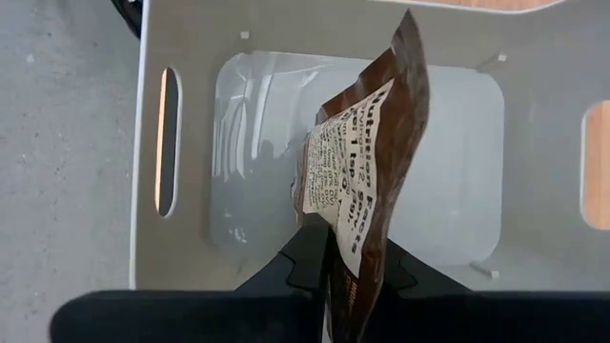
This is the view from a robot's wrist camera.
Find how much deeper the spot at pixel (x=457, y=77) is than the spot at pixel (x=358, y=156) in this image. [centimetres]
11.3
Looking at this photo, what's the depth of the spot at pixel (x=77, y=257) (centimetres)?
16.8
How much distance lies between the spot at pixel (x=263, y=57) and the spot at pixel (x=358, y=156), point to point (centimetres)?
12.4
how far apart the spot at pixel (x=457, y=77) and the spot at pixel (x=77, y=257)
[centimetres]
24.3
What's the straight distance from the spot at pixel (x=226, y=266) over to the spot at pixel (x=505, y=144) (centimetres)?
18.4
